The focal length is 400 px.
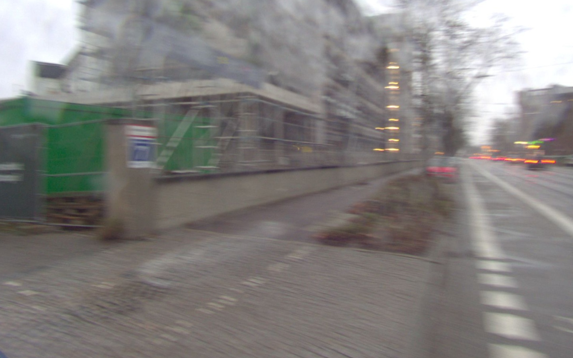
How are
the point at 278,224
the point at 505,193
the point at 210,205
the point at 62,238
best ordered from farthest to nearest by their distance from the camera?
the point at 505,193 → the point at 210,205 → the point at 278,224 → the point at 62,238

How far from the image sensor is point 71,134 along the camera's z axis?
1054 cm

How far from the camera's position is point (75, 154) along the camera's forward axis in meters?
10.7

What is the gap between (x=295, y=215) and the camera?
31.0 feet

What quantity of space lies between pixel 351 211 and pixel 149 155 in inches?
201

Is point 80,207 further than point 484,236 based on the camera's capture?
Yes

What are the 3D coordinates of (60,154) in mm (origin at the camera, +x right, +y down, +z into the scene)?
(-5646, -593, 10355)

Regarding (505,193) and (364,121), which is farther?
(364,121)

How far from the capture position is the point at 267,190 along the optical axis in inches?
449

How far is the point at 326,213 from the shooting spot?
9771 mm

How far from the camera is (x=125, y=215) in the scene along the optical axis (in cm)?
668

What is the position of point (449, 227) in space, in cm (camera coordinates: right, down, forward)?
(353, 101, 832)

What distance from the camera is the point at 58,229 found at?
762 centimetres

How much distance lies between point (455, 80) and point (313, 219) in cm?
2174

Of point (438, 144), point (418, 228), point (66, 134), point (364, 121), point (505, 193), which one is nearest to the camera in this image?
point (418, 228)

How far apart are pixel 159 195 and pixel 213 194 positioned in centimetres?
167

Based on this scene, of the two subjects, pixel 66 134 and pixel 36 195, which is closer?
pixel 36 195

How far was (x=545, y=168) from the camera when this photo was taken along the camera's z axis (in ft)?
128

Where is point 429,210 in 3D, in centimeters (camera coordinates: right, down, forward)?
(359, 76, 968)

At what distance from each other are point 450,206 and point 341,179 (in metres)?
8.27

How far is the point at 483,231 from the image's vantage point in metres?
7.62

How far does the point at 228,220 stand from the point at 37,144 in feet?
12.6

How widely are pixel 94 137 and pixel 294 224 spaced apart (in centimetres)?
634
